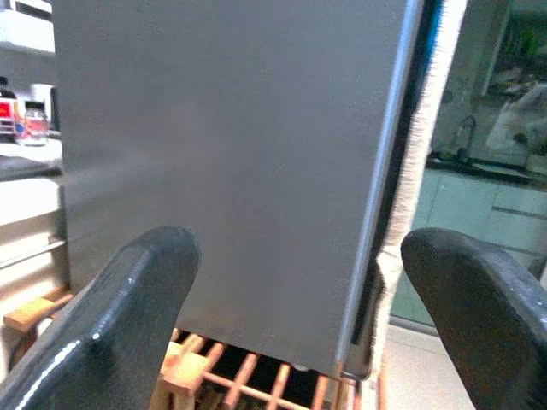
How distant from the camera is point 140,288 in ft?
0.221

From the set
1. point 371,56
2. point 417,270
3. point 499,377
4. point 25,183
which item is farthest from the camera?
point 25,183

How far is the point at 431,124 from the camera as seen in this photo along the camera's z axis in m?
0.286

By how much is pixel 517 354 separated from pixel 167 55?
34.3 cm

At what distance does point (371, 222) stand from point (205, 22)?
230mm

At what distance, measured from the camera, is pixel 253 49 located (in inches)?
11.80

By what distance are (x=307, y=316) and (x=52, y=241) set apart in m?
0.338

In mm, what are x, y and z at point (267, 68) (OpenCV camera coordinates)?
(-7, -120, 301)

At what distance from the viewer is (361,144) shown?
0.969ft

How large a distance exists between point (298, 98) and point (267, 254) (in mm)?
152

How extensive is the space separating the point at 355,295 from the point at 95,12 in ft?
1.217

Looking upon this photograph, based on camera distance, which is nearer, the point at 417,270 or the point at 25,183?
the point at 417,270

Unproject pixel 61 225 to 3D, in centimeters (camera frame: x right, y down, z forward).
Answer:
(-27.7, 2.3, 44.8)

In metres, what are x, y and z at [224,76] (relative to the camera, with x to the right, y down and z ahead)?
(-0.047, -0.118, 0.314)

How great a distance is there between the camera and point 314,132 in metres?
0.304

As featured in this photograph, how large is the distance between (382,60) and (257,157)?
0.133m

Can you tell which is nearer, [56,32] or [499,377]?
[499,377]

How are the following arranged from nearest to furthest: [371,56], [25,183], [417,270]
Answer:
[417,270] → [371,56] → [25,183]

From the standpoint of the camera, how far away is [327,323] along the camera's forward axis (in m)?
0.356

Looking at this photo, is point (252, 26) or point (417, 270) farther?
point (252, 26)

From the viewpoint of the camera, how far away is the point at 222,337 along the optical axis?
1.328 feet

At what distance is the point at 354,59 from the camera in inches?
11.01

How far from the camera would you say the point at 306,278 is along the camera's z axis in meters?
0.347
